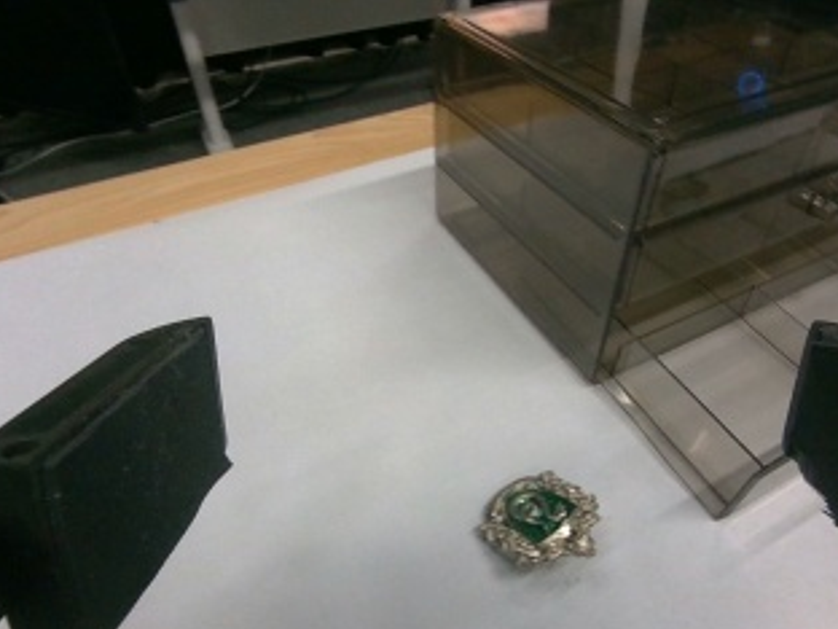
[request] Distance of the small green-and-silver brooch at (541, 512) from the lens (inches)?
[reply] Depth: 7.3 inches.
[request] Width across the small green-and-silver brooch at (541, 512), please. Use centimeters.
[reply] Around 3.8 centimeters across.
